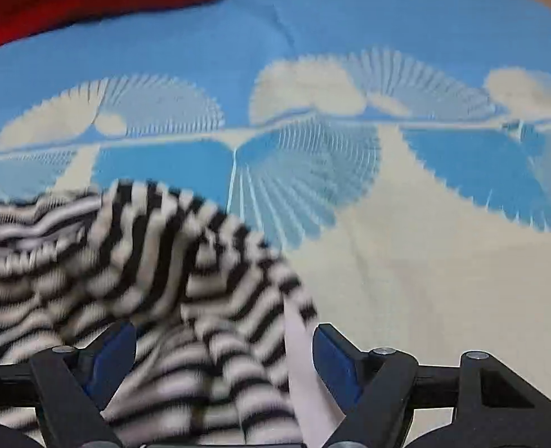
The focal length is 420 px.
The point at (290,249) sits 28 centimeters from the camera.
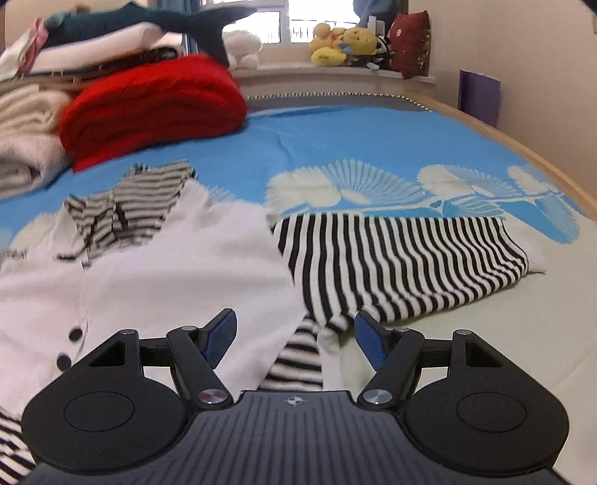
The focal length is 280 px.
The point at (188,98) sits 61 centimeters from the camera.
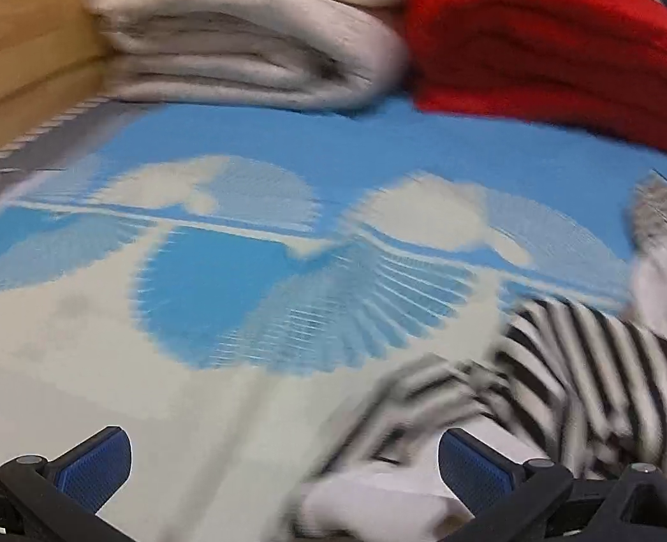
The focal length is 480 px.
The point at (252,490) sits 22 centimeters from the camera.
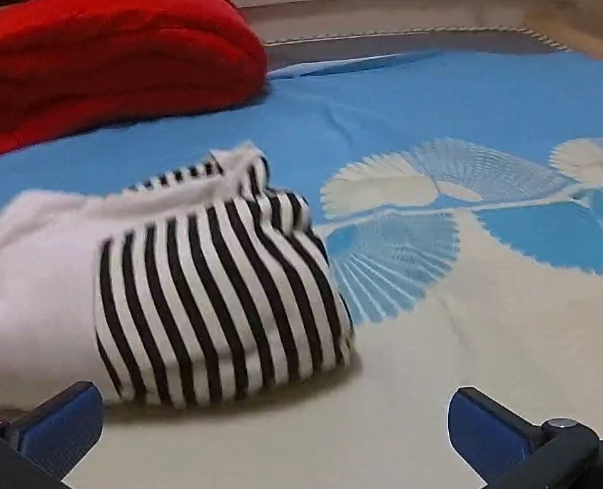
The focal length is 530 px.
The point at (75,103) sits 87 centimeters from the camera.
